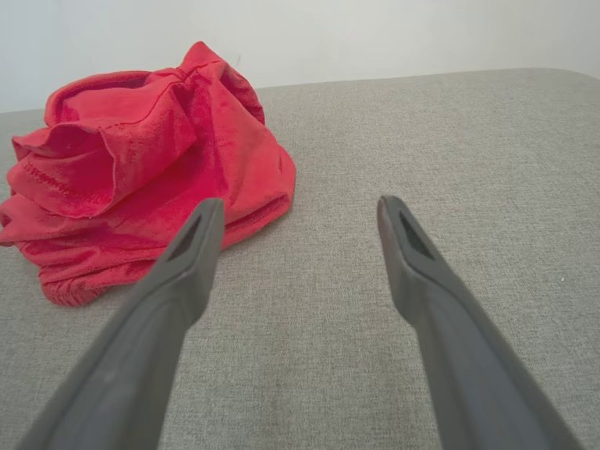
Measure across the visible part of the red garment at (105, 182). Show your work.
Physical size: about 16.8 cm
Edge pixels: (2, 224), (264, 118)
Size in the image = sqrt((264 - 2)^2 + (224 - 118)^2) = 283 px
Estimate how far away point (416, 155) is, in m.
0.303
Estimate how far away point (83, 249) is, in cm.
20.7
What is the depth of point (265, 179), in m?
0.240
